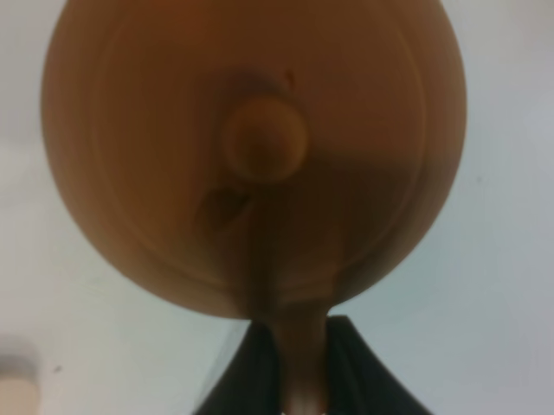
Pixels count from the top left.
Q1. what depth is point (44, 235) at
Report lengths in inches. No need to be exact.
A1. 9 in

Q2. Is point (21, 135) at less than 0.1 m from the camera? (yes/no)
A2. no

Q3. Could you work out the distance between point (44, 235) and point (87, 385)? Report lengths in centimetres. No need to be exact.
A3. 15 cm

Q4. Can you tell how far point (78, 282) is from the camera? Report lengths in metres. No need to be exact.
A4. 0.27 m

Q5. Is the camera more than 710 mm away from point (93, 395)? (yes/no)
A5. no

